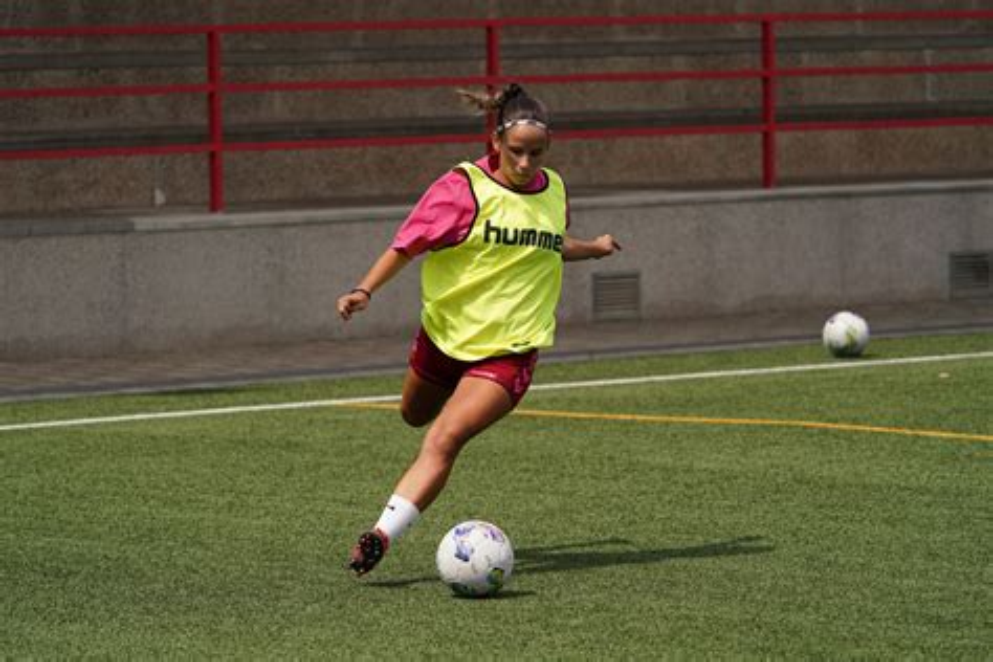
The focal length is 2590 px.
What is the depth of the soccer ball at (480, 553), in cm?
947.7
